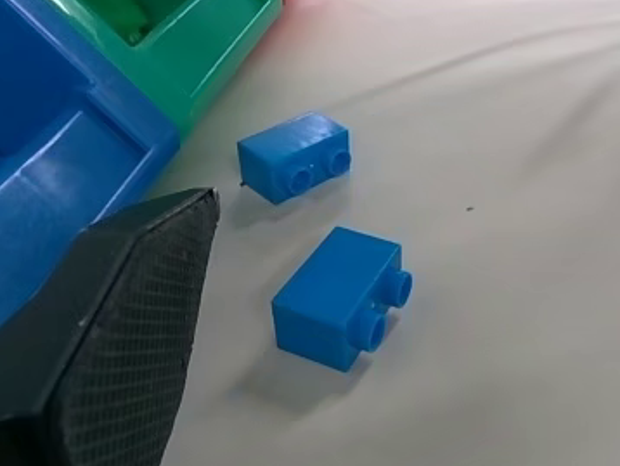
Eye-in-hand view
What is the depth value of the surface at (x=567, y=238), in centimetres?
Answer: 19.2 centimeters
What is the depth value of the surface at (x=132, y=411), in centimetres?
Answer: 7.4 centimeters
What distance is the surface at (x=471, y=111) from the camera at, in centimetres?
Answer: 25.9 centimeters
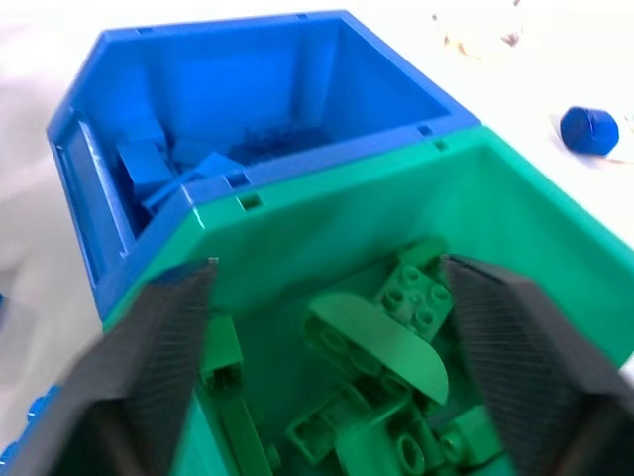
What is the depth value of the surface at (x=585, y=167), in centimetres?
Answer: 31.0 centimeters
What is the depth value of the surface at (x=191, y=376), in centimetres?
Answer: 7.8 centimeters
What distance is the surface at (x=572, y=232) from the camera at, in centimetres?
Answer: 16.0 centimeters
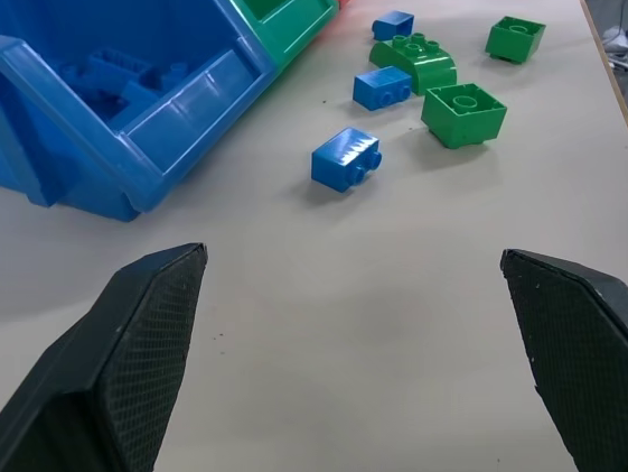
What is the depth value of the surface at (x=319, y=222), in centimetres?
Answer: 19.7 centimeters
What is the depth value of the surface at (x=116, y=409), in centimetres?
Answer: 6.1 centimeters
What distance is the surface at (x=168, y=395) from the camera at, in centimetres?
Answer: 7.8 centimeters
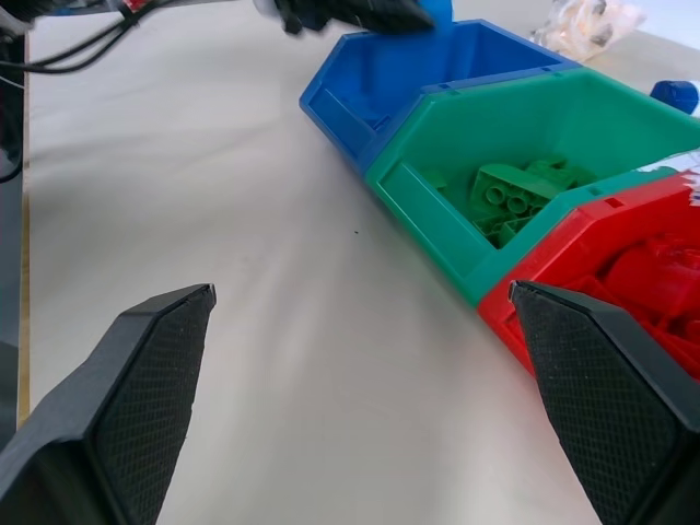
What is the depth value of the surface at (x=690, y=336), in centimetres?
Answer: 18.5 centimeters
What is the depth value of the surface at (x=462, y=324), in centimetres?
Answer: 23.5 centimeters
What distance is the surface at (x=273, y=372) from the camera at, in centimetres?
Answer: 21.6 centimeters
